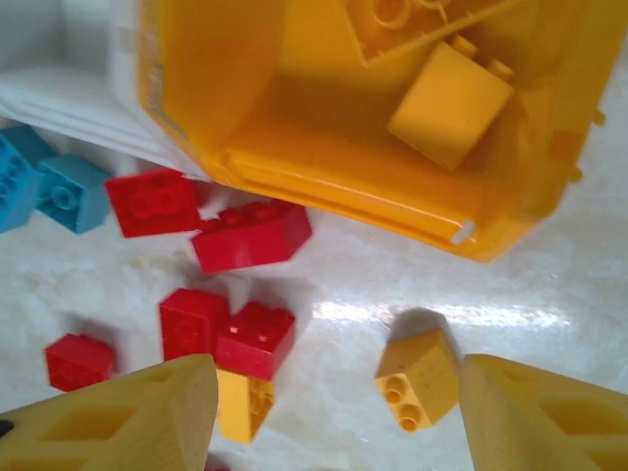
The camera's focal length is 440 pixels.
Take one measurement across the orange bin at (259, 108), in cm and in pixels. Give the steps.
True span ~ 12.3 cm
Opposite edges: (140, 102), (599, 102)
Span in pixels = 599 - 140 = 459 px
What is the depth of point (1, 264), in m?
0.302
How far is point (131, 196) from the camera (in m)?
0.218
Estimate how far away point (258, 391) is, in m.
0.242
